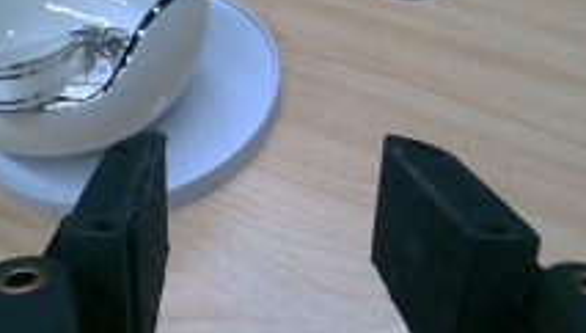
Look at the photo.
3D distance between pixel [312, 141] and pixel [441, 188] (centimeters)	21.4
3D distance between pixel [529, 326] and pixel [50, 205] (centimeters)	23.0
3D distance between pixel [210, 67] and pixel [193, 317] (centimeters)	13.4
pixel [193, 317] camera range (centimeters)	24.2
